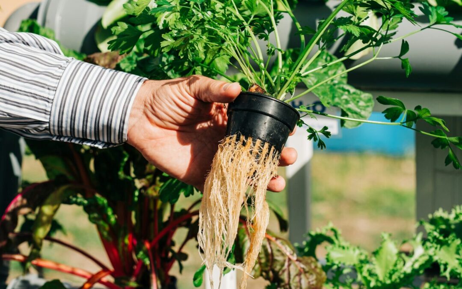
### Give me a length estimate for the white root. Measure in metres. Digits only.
0.161

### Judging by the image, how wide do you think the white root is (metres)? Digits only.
0.069

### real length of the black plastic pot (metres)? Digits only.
0.072

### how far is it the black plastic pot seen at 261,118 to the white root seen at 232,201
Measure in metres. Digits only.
0.092

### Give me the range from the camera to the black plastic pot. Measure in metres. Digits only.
0.724

